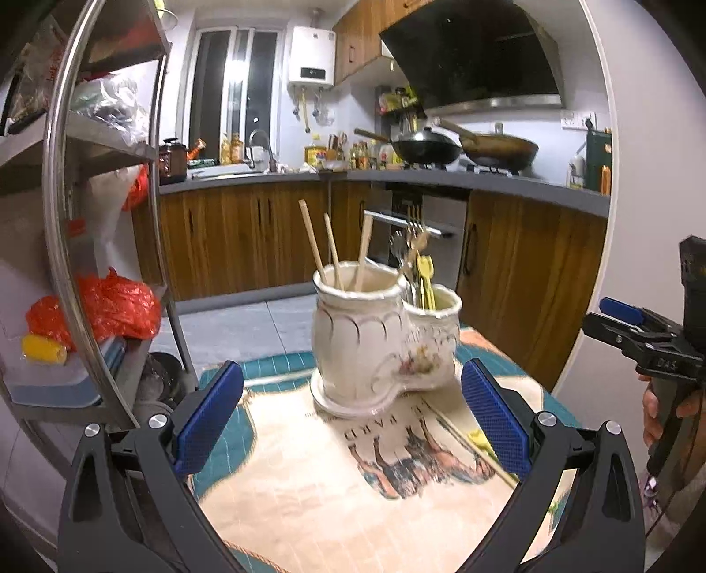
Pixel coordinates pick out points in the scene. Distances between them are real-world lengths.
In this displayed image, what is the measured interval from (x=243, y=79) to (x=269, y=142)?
64.8 cm

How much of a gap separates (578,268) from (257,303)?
64.48 inches

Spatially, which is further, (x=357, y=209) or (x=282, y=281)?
(x=282, y=281)

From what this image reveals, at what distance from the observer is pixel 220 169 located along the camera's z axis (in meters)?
1.689

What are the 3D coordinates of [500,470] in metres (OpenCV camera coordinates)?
(0.150, 0.182, 0.195)

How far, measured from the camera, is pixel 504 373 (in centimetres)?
33.6

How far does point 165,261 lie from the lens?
2.392 feet

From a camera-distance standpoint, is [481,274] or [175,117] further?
[175,117]

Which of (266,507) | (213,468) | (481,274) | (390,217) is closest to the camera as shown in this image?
(266,507)

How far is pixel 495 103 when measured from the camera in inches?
36.58

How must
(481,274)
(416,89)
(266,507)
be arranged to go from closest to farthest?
1. (266,507)
2. (481,274)
3. (416,89)

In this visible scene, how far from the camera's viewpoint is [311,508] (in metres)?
0.172

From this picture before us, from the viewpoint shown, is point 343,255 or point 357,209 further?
point 343,255

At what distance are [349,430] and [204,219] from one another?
1444 millimetres

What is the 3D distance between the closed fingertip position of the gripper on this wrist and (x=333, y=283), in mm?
143

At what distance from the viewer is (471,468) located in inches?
8.04

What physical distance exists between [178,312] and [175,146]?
1017 mm

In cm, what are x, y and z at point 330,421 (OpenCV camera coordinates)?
(-2.1, 14.5, 27.3)

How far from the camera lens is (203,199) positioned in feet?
4.216

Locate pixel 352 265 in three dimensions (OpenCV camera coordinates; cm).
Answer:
(0.3, -2.4, 28.4)

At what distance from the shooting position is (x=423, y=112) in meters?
1.383

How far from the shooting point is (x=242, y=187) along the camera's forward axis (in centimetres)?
136.1

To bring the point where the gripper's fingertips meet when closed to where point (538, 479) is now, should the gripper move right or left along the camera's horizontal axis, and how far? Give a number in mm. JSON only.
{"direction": "right", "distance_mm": 45}

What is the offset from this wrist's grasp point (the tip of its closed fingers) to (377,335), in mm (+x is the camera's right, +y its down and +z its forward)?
(24, 5, 98)

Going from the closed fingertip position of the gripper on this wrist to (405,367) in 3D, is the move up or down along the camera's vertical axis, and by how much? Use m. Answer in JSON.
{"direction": "down", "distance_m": 0.048}

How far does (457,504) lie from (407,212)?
3.013 ft

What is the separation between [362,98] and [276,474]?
2.196 meters
